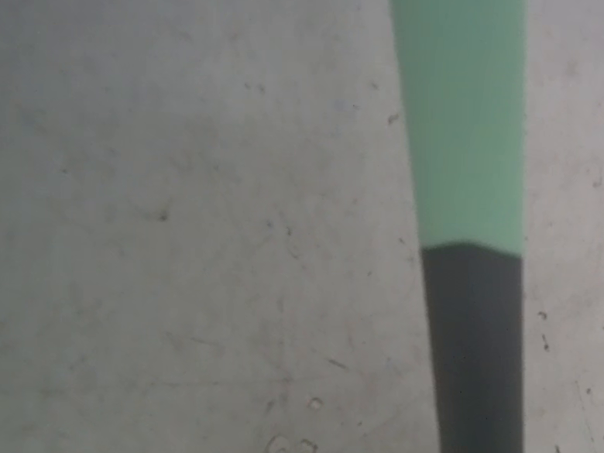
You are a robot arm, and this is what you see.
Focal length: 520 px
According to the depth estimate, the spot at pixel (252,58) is 0.097 meters from the camera.
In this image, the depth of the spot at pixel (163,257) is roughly 0.097 meters.
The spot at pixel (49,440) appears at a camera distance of 0.097 meters.
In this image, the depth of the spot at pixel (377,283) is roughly 0.096 meters.
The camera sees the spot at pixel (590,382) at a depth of 0.094 meters.
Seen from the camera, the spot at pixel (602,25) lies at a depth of 0.095 meters.
